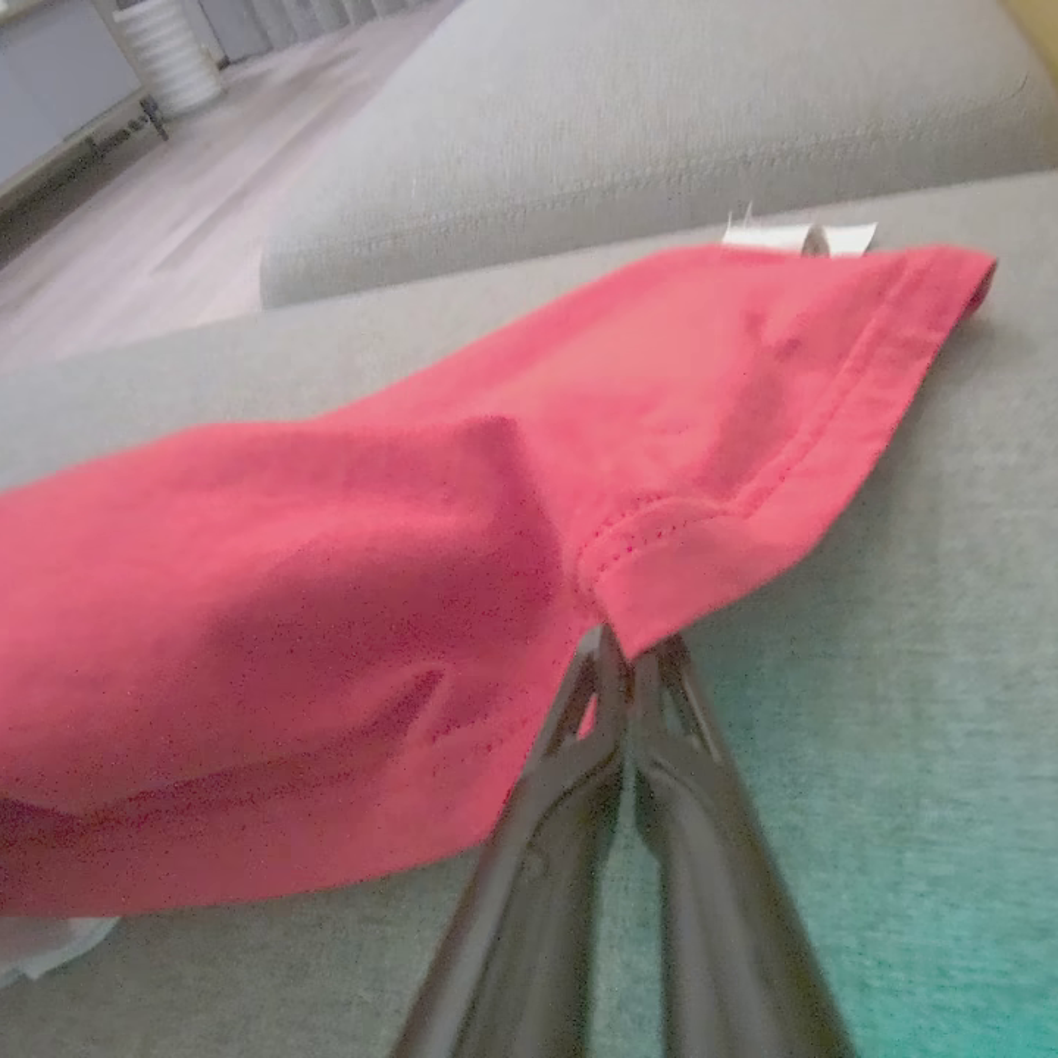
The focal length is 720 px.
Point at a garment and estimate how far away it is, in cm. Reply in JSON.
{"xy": [268, 631], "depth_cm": 12.3}
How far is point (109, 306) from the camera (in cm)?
153.5
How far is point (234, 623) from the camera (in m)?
0.121
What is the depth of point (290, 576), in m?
0.124
